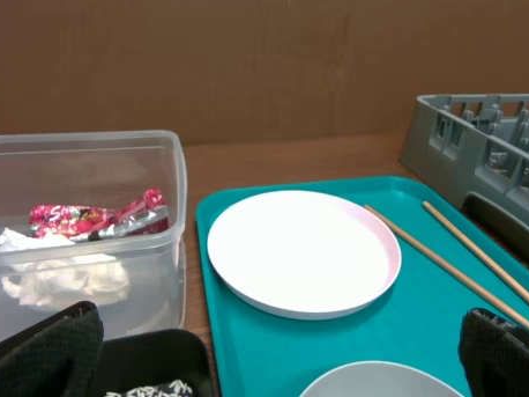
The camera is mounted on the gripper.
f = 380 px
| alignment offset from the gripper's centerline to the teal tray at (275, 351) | Left: 5 millimeters; down: 161 millimeters. |
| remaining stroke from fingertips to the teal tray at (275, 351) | 129 millimeters. |
